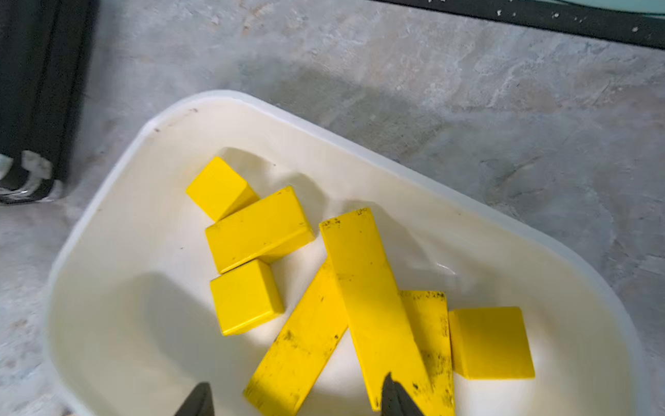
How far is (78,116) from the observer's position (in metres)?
0.270

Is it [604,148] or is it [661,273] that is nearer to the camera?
[661,273]

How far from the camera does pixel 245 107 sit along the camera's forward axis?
18.0 centimetres

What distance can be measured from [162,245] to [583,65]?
0.971 feet

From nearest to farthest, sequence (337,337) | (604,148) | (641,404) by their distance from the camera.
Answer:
1. (641,404)
2. (337,337)
3. (604,148)

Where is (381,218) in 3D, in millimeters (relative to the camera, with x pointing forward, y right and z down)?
(205, 27, 6)

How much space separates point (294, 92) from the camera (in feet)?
0.843

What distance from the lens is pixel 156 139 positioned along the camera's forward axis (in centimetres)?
18.5

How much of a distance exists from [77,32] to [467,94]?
1.028ft

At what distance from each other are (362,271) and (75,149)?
0.824 ft

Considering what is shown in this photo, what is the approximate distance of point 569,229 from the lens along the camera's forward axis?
21.6 centimetres

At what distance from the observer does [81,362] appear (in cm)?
16.0

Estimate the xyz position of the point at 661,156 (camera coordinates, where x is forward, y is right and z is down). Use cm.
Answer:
(22.4, 18.6, -2.8)

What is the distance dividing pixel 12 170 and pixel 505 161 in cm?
31.9

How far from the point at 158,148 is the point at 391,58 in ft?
0.565

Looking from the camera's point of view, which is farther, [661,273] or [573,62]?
[573,62]

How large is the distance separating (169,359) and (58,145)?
17.7 centimetres

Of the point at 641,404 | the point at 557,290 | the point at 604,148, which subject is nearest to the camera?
the point at 641,404

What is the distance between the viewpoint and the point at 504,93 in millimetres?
243

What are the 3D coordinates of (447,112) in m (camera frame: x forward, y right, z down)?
(0.242, 0.075, -0.059)

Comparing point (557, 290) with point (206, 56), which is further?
point (206, 56)

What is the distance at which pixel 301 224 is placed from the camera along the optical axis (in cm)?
19.4

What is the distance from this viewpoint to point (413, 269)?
0.208 metres
